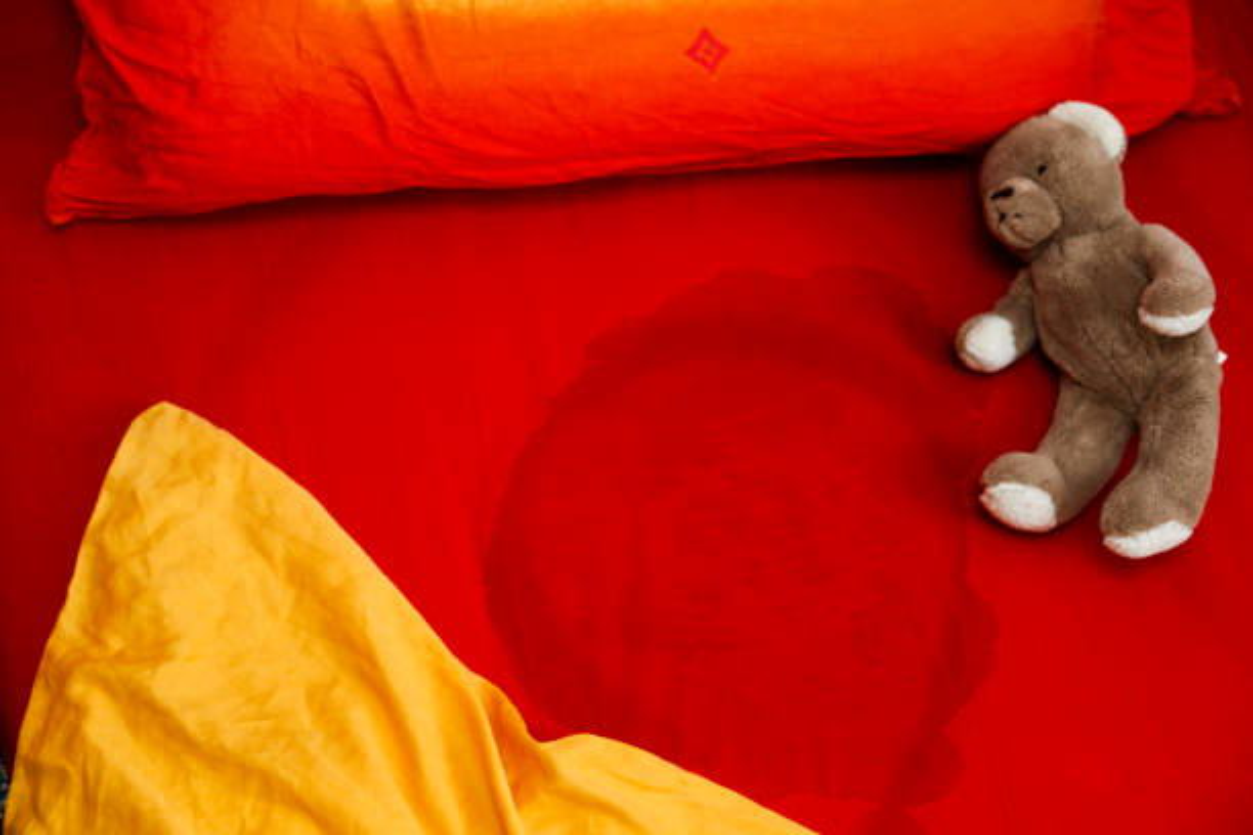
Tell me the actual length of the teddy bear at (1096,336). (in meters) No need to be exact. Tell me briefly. The length of the teddy bear at (1096,336) is about 0.30 m.
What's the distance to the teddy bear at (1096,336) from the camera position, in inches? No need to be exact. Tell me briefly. Measured from the camera, the teddy bear at (1096,336) is 48 in away.
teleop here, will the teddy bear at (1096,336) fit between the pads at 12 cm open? No
